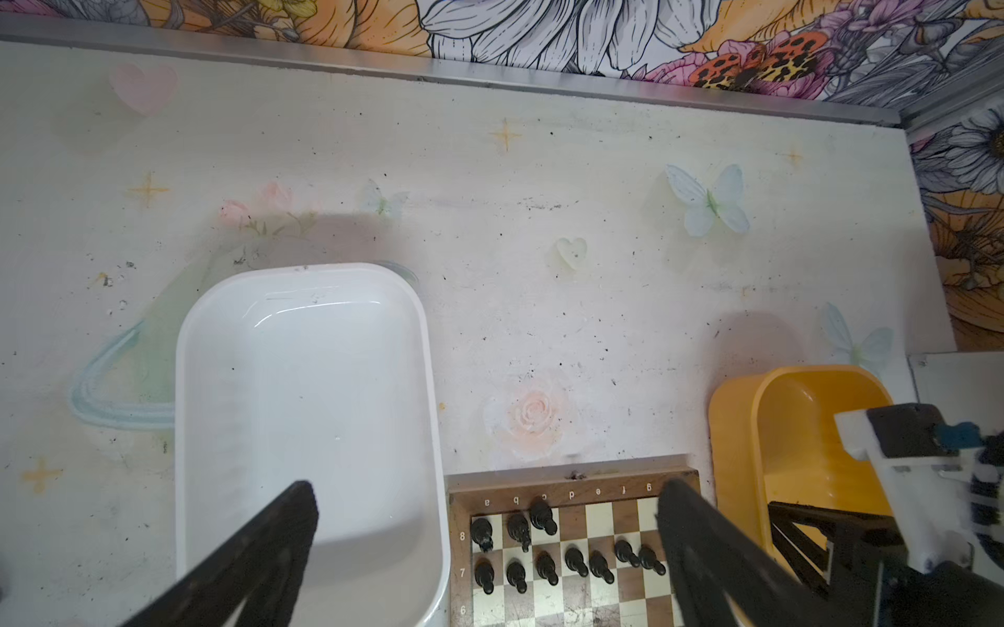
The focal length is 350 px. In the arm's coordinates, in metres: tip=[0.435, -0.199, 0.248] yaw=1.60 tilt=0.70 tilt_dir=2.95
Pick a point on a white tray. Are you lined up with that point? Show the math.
White tray: pixel (304, 391)
Where the gripper would land, going straight down: (439, 419)
Gap right in the picture ≈ -0.115 m
Gap up in the picture ≈ 0.024 m
Picture right, in the arm's axes = (cos(yaw), sin(yaw)) = (cos(1.60), sin(1.60)) = (-0.029, 1.000)
Picture up, in the arm's axes = (-sin(yaw), cos(yaw)) = (-1.000, -0.029)
Move = gap right × picture right + gap up × picture up = -0.115 × (-0.029, 1.000) + 0.024 × (-1.000, -0.029) = (-0.021, -0.116) m
New position = tip + move = (0.435, -0.199) + (-0.021, -0.116) = (0.414, -0.315) m
Length of the move = √((-0.021)² + (-0.116)²) = 0.118 m
Lined up (within 0.02 m)? 0.118 ≥ 0.02, so no
